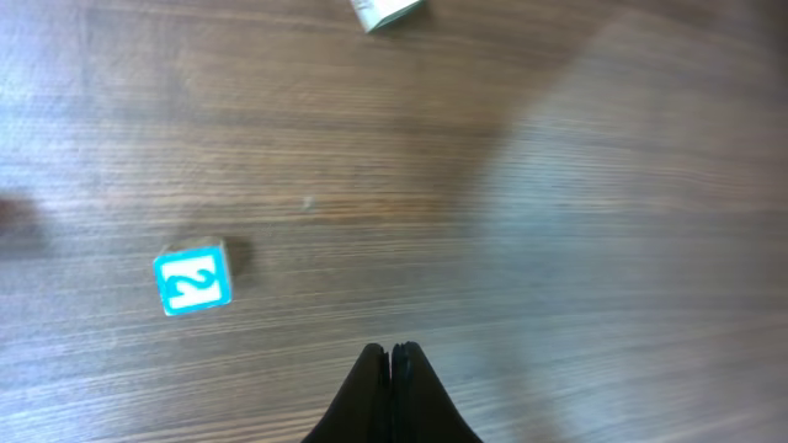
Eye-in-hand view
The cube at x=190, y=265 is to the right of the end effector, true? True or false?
False
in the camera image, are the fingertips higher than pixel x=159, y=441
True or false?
True.
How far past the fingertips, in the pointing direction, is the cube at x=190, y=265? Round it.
Something like 9 cm.
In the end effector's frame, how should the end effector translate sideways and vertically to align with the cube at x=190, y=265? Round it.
Move 9 cm left and 3 cm down.
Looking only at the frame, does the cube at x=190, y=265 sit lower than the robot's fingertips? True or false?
False.
